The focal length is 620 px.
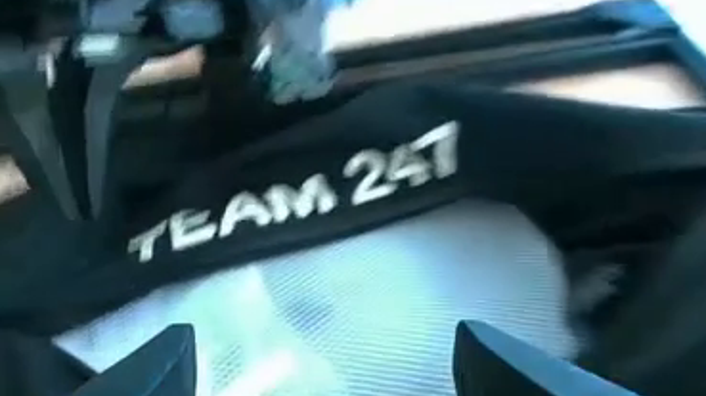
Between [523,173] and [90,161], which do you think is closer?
[90,161]

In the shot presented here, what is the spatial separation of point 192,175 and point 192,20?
0.13 meters

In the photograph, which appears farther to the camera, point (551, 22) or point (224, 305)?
point (551, 22)

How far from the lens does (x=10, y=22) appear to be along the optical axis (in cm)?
24.1

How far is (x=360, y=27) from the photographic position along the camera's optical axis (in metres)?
0.63

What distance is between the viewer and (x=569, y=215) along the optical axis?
0.35 meters

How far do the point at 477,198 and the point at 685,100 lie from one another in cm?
25.9

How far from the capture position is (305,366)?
315mm

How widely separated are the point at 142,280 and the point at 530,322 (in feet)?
0.69

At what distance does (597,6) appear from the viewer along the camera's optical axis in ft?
2.04

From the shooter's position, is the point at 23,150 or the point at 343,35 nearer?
the point at 23,150

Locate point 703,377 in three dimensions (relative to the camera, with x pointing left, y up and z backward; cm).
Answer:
(-13.8, -7.2, -26.1)

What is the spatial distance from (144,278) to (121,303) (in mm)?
20

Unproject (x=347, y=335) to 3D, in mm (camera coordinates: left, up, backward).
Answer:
(4, -72, -324)

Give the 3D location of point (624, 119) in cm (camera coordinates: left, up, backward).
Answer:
(-13.6, 3.9, -33.8)

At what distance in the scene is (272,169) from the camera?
390 millimetres

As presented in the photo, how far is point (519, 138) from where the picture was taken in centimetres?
35.5

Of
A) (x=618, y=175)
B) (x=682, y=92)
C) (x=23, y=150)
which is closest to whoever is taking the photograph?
(x=23, y=150)

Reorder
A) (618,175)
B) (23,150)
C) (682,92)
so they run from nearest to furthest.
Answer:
1. (23,150)
2. (618,175)
3. (682,92)

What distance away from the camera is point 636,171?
0.33m

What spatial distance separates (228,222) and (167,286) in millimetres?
52

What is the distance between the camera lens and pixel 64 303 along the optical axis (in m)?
0.33

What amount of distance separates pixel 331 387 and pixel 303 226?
3.81 inches
